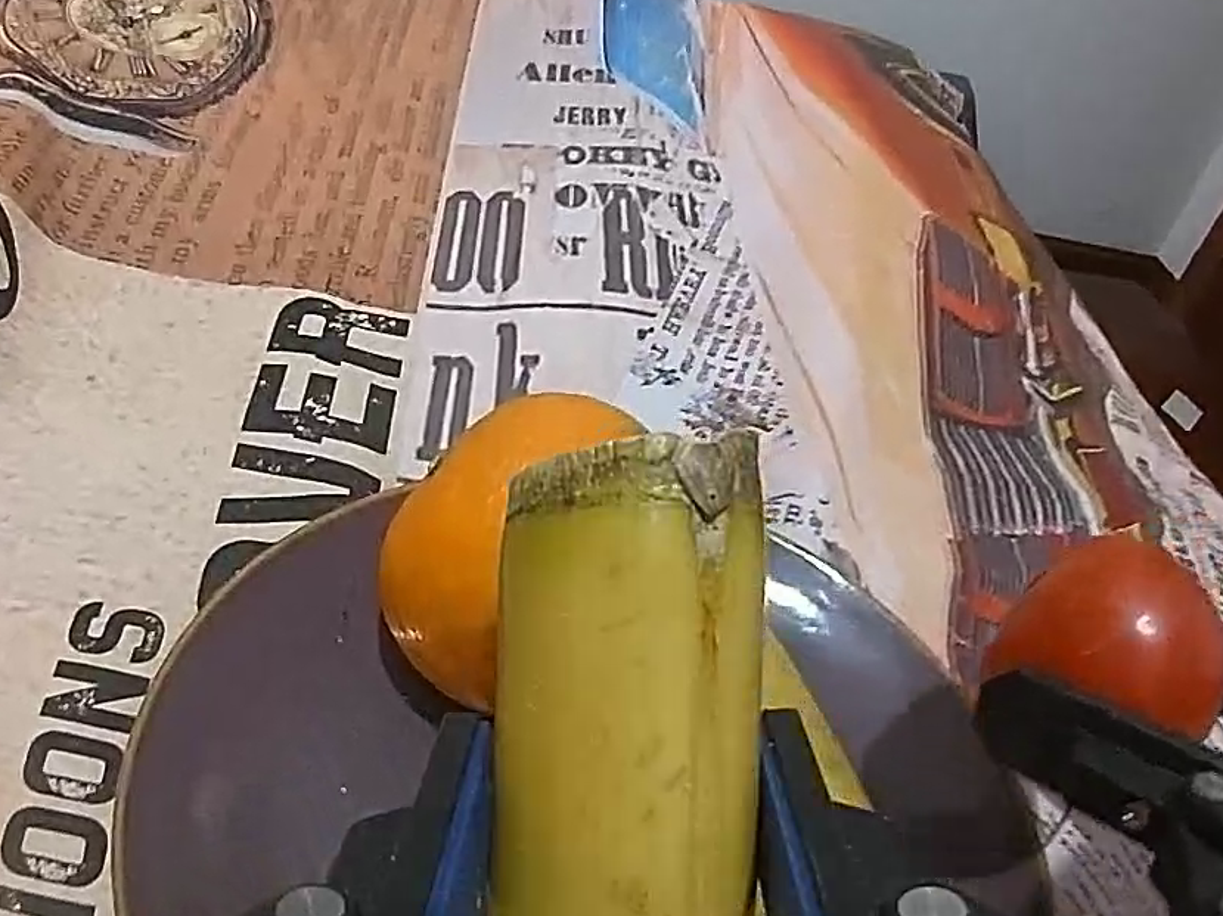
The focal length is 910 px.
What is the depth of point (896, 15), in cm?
125.7
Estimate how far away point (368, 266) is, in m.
0.287
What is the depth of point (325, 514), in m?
0.220
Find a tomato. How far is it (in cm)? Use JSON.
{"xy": [1113, 635], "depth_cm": 13.6}
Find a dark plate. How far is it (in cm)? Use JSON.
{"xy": [270, 708], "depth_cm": 16.8}
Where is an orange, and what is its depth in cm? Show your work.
Location: (449, 573)
Edges: (414, 667), (557, 393)
Size in pixels = sqrt((557 - 414)^2 + (667 - 393)^2) = 309 px
True size ≈ 6.0 cm
Distance = focal length * true size / size in pixels = 910 * 6.0 / 309 = 17.7 cm
